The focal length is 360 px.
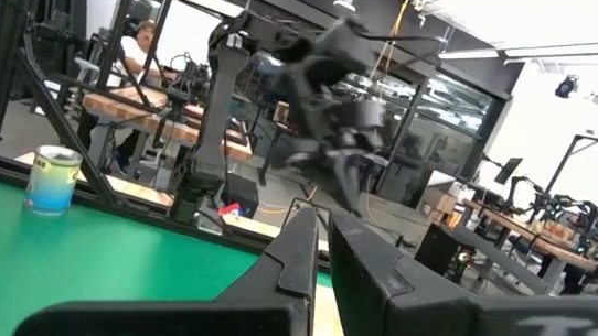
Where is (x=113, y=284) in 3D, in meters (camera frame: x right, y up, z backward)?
(-0.256, -0.161, -0.490)

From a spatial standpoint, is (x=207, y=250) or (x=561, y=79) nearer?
(x=207, y=250)

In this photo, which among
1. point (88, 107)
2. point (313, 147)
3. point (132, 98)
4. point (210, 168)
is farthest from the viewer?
point (132, 98)

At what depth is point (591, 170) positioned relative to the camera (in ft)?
11.56

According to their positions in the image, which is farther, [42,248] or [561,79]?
[561,79]

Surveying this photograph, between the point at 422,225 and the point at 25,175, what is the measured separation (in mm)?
4531

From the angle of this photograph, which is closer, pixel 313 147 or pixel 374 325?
pixel 374 325

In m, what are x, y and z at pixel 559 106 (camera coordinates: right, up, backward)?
(3.224, 0.763, -4.383)

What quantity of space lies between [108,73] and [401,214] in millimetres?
3902

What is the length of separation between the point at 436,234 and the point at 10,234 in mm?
3719

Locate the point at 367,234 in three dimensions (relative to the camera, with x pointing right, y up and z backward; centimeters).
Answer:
(1.6, -1.6, -8.6)

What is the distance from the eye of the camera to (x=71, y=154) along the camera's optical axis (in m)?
0.61

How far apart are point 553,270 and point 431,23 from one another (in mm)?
3186

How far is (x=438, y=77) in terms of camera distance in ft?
15.57

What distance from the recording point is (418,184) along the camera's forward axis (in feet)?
16.32

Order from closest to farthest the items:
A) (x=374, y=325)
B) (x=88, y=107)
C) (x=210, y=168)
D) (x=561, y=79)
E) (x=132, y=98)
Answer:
(x=374, y=325)
(x=210, y=168)
(x=88, y=107)
(x=132, y=98)
(x=561, y=79)

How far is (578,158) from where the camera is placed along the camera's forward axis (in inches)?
141.94

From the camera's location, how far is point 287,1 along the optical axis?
4.47 meters

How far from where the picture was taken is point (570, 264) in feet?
9.54

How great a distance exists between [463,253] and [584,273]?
3.083ft

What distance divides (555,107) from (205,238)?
5095 millimetres

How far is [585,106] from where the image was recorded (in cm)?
419.4

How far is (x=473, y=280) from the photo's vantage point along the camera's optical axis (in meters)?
3.65
